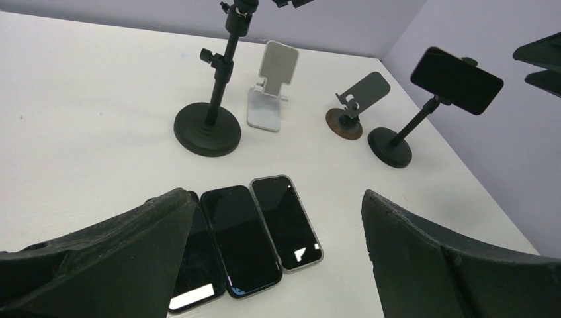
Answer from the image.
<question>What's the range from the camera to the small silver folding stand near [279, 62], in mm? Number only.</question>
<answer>526</answer>
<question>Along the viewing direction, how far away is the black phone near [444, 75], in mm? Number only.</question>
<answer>505</answer>
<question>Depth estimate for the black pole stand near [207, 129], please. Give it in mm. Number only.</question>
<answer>472</answer>
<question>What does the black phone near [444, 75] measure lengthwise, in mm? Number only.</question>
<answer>146</answer>
